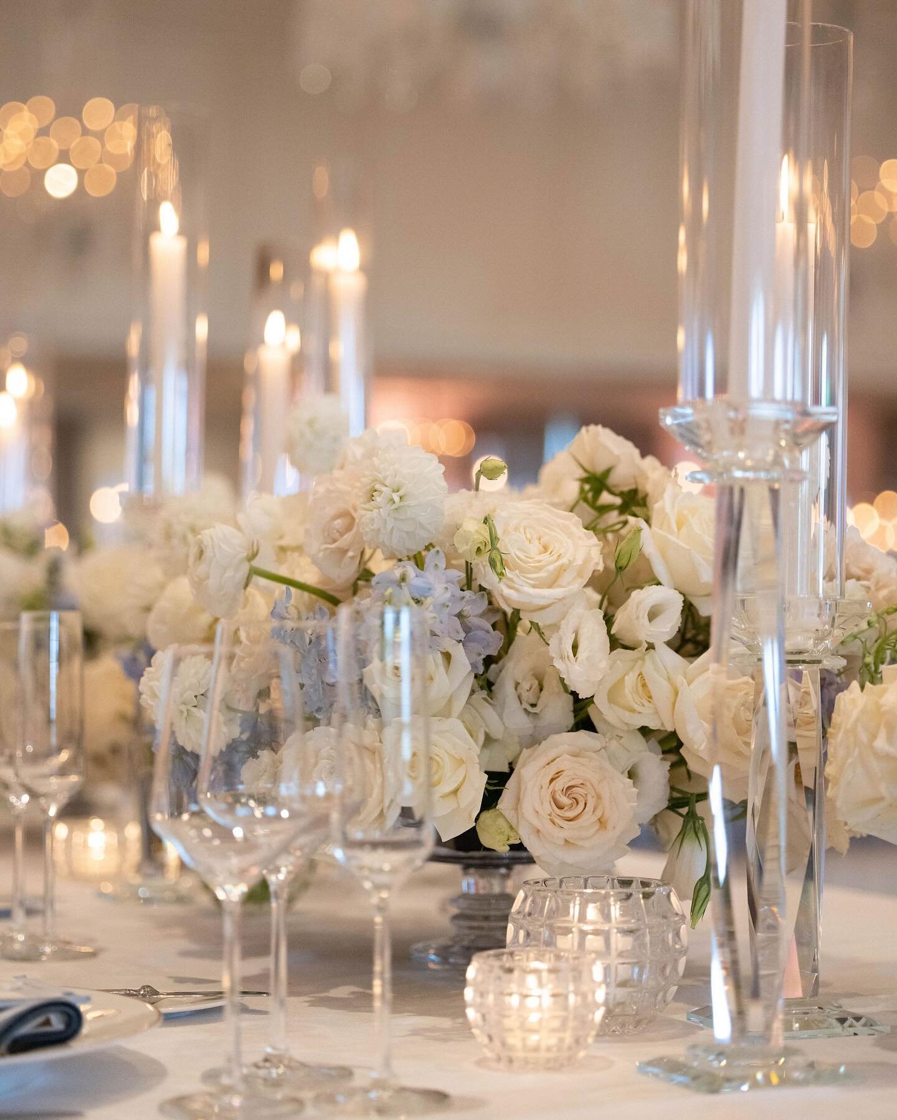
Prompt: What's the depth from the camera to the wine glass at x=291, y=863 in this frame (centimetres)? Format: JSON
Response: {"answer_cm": 110}

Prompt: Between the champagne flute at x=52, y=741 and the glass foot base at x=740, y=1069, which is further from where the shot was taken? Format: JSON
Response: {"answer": "champagne flute"}

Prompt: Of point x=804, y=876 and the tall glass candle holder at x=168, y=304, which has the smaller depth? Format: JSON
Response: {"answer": "point x=804, y=876"}

